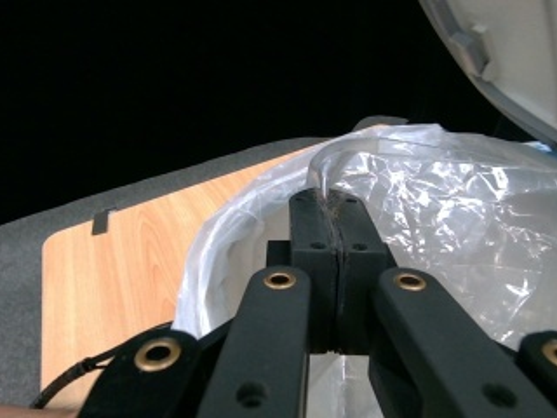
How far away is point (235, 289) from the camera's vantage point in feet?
0.643

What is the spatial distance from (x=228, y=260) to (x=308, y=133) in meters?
1.234

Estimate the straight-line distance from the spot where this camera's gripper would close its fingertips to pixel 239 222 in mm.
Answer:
92

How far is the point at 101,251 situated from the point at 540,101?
51.5 centimetres

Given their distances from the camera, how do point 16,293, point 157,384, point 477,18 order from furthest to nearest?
point 16,293, point 477,18, point 157,384

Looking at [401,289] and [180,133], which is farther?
[180,133]

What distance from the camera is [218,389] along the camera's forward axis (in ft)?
0.165

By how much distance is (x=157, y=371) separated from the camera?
5.6 cm

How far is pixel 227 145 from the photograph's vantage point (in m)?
1.311

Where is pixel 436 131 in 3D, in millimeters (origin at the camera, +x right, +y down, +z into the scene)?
(99, -49, 233)

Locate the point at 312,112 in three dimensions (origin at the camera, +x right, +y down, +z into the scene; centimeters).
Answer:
(12.0, -33.8, 131.9)

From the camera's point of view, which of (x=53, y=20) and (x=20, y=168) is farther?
(x=20, y=168)

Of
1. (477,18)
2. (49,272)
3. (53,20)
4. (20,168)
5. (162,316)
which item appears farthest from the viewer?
(20,168)

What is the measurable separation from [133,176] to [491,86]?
4.023 ft

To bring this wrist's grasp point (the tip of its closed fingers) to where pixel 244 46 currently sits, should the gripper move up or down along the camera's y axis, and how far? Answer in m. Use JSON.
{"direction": "up", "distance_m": 0.477}

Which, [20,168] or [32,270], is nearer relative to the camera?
[20,168]

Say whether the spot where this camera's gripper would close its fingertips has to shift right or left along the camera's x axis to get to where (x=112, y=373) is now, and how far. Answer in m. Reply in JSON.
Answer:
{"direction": "left", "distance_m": 0.037}

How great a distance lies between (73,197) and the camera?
4.154ft

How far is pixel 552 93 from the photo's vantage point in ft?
0.584

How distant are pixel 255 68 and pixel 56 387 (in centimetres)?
100.9

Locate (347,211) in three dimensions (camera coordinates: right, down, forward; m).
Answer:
(0.020, 0.001, 0.109)

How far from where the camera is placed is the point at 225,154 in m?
1.333

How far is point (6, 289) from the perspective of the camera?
4.167 ft

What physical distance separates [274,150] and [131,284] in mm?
990

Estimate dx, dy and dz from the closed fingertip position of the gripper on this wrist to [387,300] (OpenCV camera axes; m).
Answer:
(0.007, 0.010, -0.043)

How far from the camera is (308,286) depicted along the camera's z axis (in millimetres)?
73

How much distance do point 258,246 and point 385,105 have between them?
130.0cm
